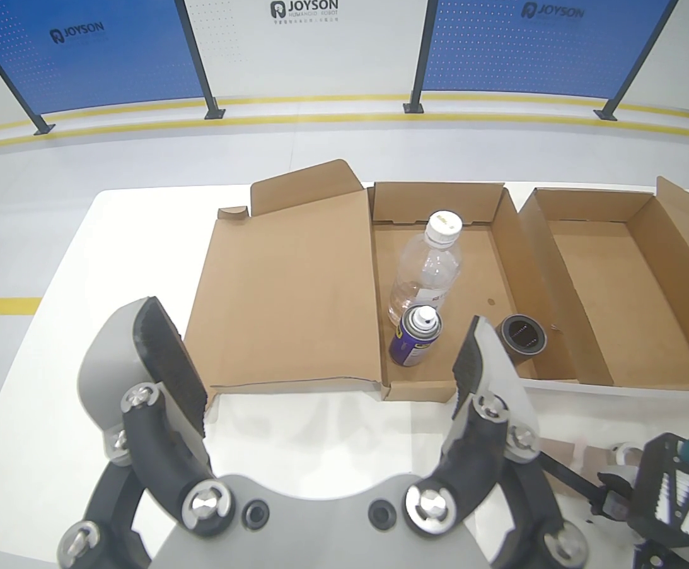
Taking depth into account, the blue spray can at x=416, y=335 and the point at x=447, y=308 are 15 centimeters apart.
The point at x=497, y=360 has a depth from the camera of 10 centimeters.
Taking depth into account, the black cylinder at x=524, y=333 and the point at x=582, y=508 are 20 centimeters apart.
Measured from the camera, the black cylinder at x=524, y=333 is 37 centimeters away.
The blue spray can at x=416, y=335 lies at roughly 32 centimeters from the camera.
From where the picture was taken, the point at x=105, y=1 is about 163 centimeters away.
Relative to the camera, the point at x=156, y=73 sits at a depth of 202 centimeters.
The Euclidean distance from the point at x=497, y=360 to the point at x=105, y=1 measures 275 centimeters.
